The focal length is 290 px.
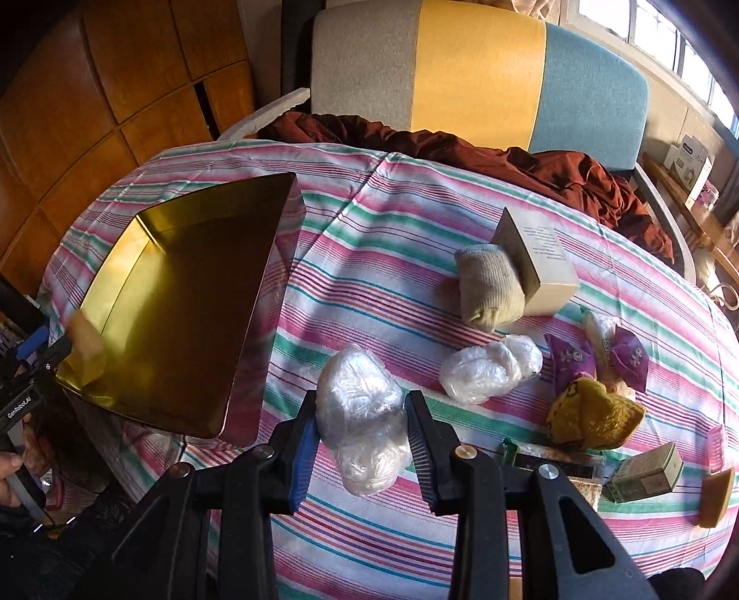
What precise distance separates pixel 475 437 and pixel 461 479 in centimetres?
13.4

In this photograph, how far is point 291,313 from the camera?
0.248 meters

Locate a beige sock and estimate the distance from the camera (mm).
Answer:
(490,286), 202 mm

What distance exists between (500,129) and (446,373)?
2.708ft

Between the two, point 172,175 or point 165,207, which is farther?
point 172,175

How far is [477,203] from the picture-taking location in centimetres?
31.3

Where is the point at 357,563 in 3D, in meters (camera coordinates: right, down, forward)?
(-0.004, 0.163, 0.141)

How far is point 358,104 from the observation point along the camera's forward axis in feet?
2.427

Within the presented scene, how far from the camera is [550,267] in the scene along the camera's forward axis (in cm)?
19.9

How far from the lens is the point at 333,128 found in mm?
482

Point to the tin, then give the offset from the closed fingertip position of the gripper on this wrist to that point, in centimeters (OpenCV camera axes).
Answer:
(176, 296), offset (-21.3, -6.6, 14.1)

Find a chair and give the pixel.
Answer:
(476, 69)

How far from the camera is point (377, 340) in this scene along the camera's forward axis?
0.740 feet

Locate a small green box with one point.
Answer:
[647,471]

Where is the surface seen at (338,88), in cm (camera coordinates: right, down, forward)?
(-8.5, -78.8, 71.3)

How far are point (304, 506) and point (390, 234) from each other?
261 mm

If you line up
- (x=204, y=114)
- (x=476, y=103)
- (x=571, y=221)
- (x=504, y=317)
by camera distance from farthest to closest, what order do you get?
(x=204, y=114)
(x=476, y=103)
(x=571, y=221)
(x=504, y=317)

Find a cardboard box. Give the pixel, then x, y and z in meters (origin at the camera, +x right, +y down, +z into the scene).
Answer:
(536, 259), at (0.146, -0.053, 0.204)

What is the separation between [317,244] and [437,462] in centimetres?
25.1

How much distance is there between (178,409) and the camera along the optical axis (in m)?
0.205

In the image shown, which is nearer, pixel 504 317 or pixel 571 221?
pixel 504 317

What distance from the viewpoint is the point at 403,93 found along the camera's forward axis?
660 millimetres
